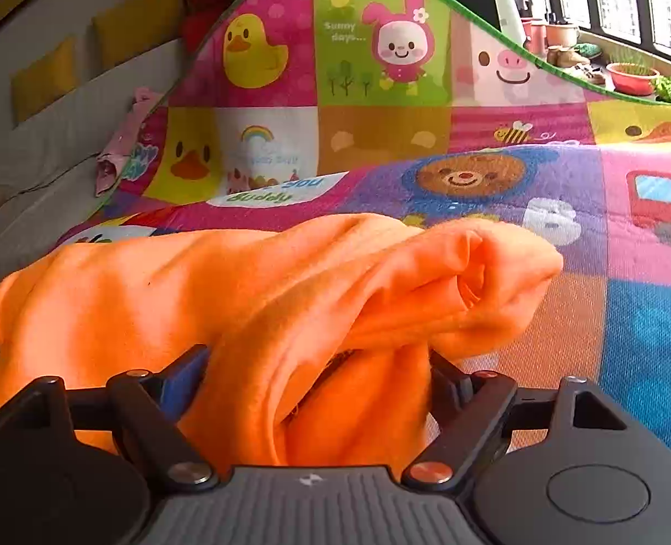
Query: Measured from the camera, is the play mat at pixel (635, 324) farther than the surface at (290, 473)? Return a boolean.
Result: True
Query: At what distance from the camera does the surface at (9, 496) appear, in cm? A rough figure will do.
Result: 4 cm
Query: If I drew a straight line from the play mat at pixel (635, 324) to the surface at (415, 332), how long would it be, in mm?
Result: 124 mm
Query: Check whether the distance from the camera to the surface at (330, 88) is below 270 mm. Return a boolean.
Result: False
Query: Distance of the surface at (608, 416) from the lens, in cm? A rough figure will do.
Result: 7 cm
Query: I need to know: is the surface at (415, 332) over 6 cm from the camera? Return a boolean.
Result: True
